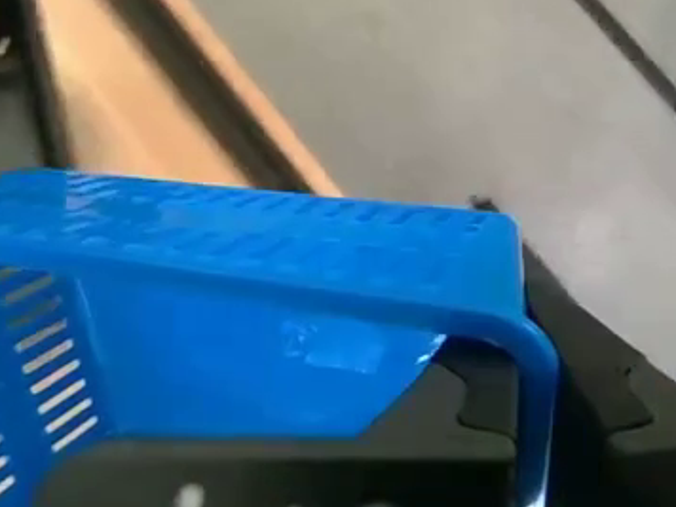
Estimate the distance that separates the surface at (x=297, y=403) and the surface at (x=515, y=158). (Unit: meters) Straight line: 1.271 meters.
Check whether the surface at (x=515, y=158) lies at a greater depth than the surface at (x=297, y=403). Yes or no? Yes.
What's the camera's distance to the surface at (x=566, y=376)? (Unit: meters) Roughly 0.070 meters from the viewpoint.
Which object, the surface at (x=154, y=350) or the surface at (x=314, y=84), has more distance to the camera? Probably the surface at (x=314, y=84).
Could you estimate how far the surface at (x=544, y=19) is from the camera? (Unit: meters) That's 1.480 meters.
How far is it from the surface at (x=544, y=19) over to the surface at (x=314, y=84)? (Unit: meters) My estimate is 0.639 meters.
